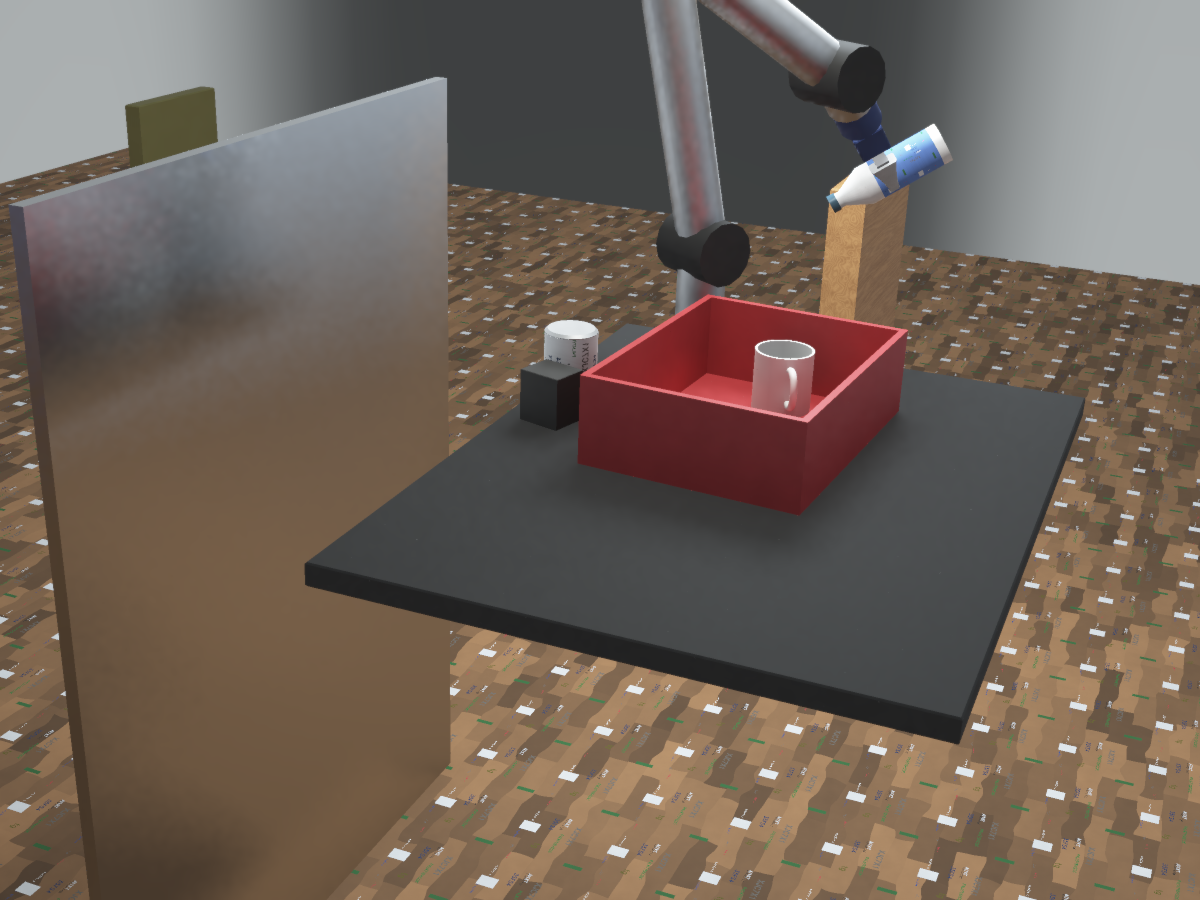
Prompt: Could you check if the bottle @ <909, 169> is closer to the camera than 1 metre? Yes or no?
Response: no

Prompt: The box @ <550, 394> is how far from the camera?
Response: The distance from the camera to the box @ <550, 394> is 2.07 metres.

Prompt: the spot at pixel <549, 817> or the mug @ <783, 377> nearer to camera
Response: Out of the spot at pixel <549, 817> and the mug @ <783, 377>, closest to the camera is the mug @ <783, 377>.

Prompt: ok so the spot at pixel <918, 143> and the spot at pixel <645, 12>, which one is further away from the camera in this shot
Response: Depth comparison of the spot at pixel <918, 143> and the spot at pixel <645, 12>: the farther is the spot at pixel <918, 143>.

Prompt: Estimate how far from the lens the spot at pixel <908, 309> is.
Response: The spot at pixel <908, 309> has a depth from the camera of 5.79 metres.

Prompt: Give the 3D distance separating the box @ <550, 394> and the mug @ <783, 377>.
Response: The segment joining the box @ <550, 394> and the mug @ <783, 377> has a length of 0.32 metres.

